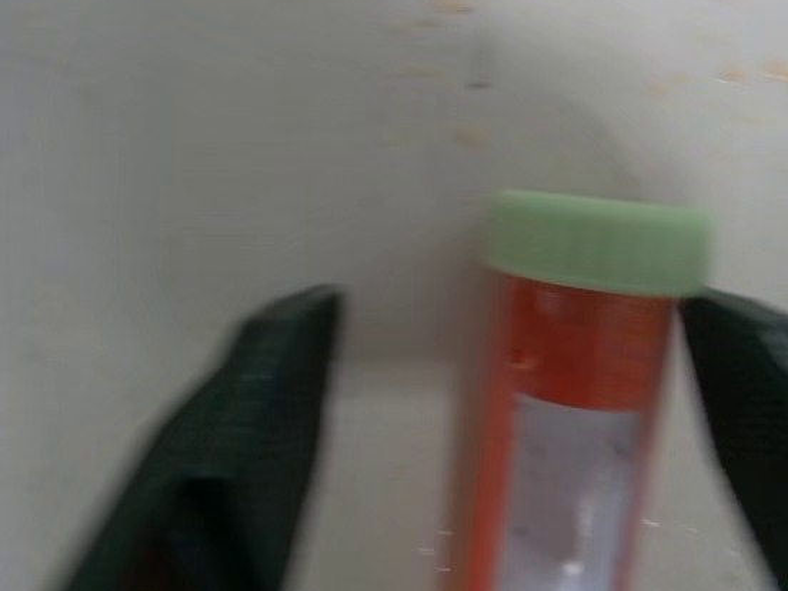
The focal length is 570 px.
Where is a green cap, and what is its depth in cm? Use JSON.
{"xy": [591, 243], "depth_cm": 8.6}
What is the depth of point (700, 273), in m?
0.097
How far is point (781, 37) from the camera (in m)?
0.109
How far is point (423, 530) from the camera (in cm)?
11.0
